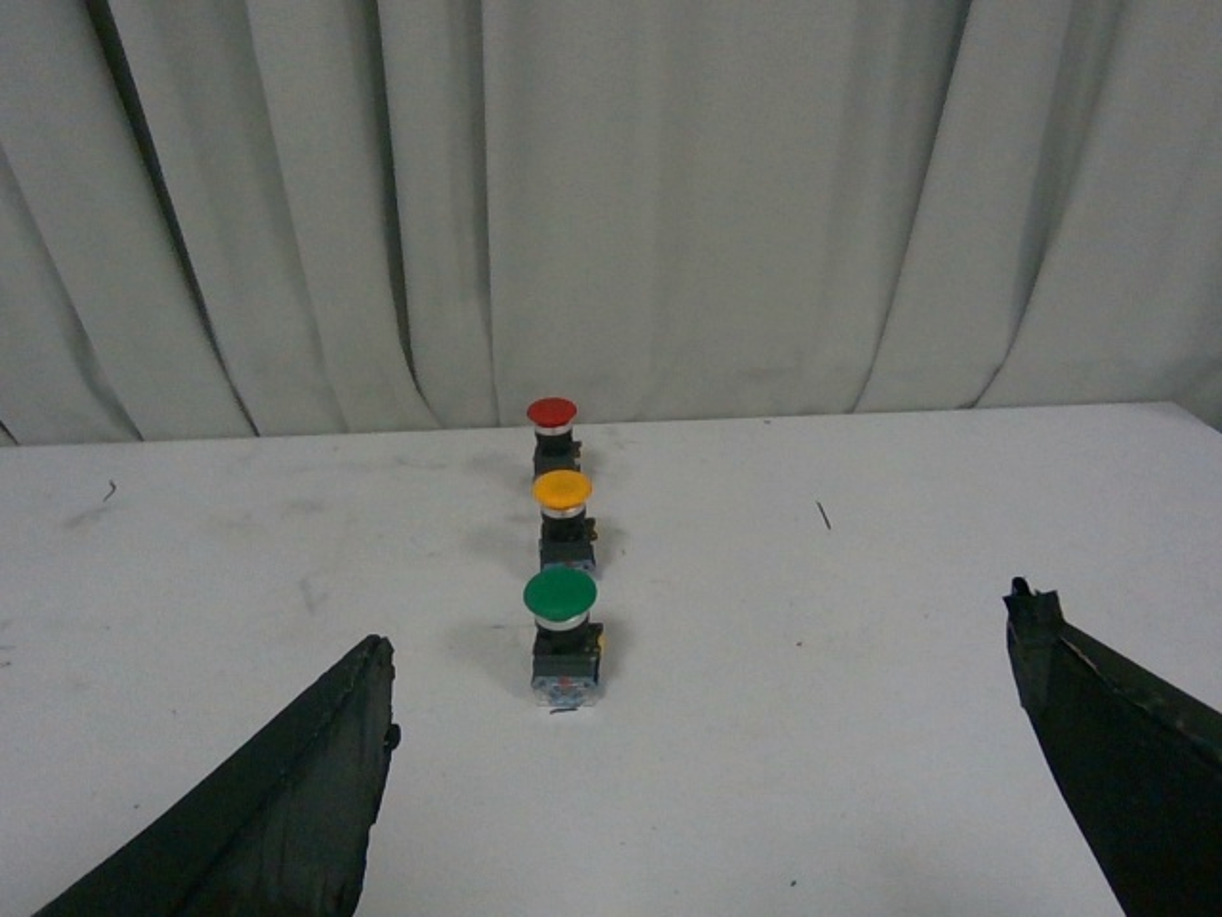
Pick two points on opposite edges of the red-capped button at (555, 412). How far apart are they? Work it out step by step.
Actual size ≈ 3.6 cm
Edges: (527, 412), (575, 412)
Size in the image = 575 − 527 = 48 px
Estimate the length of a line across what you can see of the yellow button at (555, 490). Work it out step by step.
Actual size ≈ 3.6 cm
Edges: (533, 490), (590, 490)
Size in the image = 590 − 533 = 57 px
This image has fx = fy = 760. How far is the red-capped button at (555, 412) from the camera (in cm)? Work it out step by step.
Depth = focal length × actual size / size in the image = 760 × 3.6 / 48 = 57.0 cm
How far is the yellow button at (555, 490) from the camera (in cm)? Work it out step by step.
Depth = focal length × actual size / size in the image = 760 × 3.6 / 57 = 48.0 cm
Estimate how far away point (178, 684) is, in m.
0.450
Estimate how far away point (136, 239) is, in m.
0.589
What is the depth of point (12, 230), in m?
0.588
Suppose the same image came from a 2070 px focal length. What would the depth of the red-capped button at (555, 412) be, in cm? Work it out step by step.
Depth = focal length × actual size / size in the image = 2070 × 3.6 / 48 = 155.2 cm
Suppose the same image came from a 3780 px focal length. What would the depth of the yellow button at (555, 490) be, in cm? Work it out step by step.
Depth = focal length × actual size / size in the image = 3780 × 3.6 / 57 = 238.7 cm
